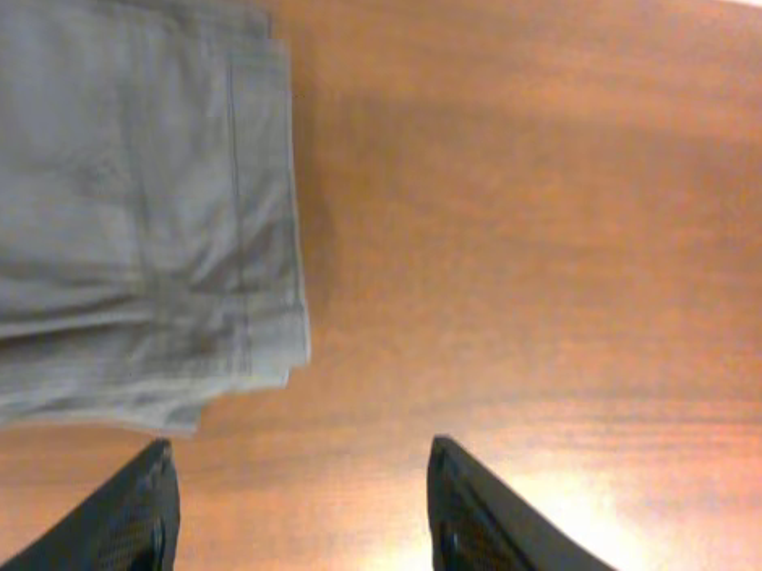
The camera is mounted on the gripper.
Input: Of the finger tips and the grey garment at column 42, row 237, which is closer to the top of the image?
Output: The grey garment at column 42, row 237 is closer to the top edge than the finger tips.
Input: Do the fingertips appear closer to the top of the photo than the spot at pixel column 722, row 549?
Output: Yes.
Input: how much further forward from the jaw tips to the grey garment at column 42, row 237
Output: About 20.2cm, forward only.
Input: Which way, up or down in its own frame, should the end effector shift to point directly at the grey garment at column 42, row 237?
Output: Shift down.
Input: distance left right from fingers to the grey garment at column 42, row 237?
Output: Around 14.7cm left.
